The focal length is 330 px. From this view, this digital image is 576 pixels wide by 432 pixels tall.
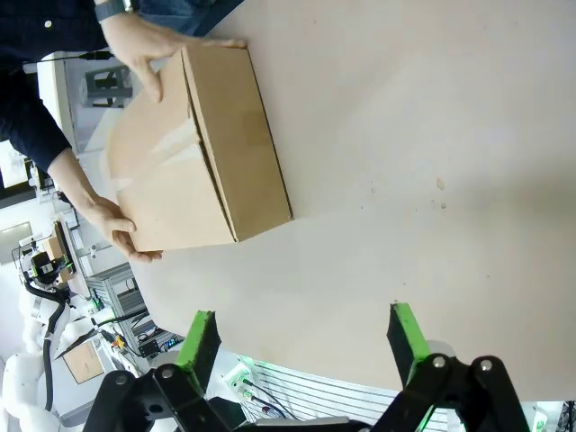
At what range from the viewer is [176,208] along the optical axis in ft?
1.44

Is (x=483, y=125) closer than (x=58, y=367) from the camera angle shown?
Yes

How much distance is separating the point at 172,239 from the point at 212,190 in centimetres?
15.8

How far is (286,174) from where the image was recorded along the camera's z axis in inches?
16.89

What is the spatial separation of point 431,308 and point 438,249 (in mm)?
75

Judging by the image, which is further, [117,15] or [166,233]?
[166,233]

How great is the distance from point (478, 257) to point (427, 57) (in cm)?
20.5

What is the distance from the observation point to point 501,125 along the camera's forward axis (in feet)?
0.79

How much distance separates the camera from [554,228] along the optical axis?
0.23m

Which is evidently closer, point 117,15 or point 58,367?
point 117,15

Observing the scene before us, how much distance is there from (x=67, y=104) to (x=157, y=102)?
140.7 centimetres

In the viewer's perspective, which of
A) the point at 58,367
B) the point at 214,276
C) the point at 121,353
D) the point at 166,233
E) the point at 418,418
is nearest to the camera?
the point at 418,418

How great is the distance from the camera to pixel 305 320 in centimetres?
49.3

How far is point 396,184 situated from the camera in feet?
1.09

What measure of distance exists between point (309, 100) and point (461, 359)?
364 mm

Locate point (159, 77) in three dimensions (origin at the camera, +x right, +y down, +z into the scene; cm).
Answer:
(-16.6, -18.7, 37.0)

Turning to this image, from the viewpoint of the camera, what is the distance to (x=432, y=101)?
27.9cm

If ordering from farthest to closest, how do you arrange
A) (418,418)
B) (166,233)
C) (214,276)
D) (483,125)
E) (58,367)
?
(58,367) → (214,276) → (166,233) → (483,125) → (418,418)

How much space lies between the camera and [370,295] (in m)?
0.40

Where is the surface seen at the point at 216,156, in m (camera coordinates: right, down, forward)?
(-0.081, -0.075, 0.357)

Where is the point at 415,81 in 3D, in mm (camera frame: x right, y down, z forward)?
(124, -139, 283)

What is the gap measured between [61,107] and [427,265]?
172.0 centimetres

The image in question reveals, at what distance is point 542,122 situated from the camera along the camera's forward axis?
21.5cm
